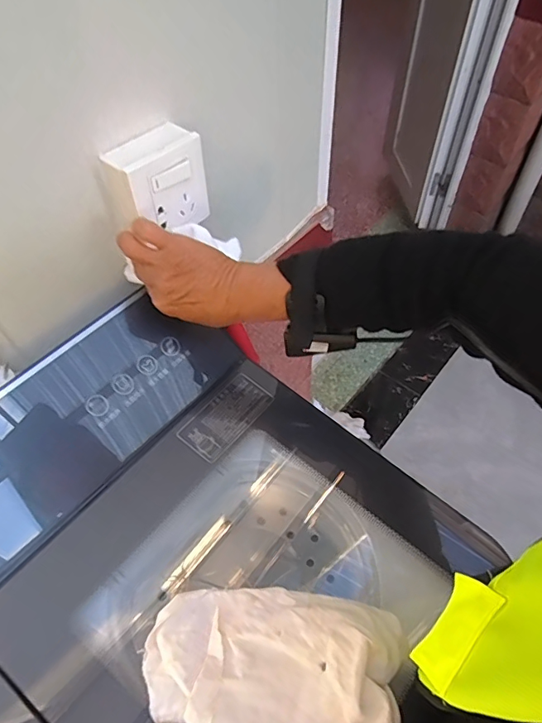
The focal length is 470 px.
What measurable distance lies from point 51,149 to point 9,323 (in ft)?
0.53

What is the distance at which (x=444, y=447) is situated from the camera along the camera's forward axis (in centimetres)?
154.7

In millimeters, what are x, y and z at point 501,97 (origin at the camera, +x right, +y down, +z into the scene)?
(822, -936, 1718)

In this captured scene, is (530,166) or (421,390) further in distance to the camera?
(530,166)

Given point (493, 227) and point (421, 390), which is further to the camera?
point (493, 227)

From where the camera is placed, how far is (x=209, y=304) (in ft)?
1.44

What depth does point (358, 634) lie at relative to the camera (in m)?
0.35

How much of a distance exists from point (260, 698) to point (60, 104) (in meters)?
0.48

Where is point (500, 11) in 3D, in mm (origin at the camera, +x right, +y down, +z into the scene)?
(742, -1121, 1577)

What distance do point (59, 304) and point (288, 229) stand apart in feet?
1.28

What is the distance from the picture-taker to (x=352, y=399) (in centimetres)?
169.1

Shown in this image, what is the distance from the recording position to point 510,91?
168.9 centimetres

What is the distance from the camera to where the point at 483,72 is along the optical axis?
169.6 cm

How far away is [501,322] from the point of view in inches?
11.72

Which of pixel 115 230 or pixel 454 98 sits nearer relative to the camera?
pixel 115 230

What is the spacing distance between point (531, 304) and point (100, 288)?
1.339ft

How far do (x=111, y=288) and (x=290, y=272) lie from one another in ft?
0.70

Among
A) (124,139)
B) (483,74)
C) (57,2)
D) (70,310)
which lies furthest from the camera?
(483,74)

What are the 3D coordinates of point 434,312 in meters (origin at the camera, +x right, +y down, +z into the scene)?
(0.123, -0.037, 0.354)

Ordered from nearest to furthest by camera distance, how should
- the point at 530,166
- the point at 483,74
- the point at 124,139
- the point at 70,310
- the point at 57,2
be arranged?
the point at 57,2 < the point at 124,139 < the point at 70,310 < the point at 483,74 < the point at 530,166

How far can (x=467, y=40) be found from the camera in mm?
1706

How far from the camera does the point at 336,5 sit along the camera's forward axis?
1.962 ft

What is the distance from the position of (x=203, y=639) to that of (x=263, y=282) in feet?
0.98
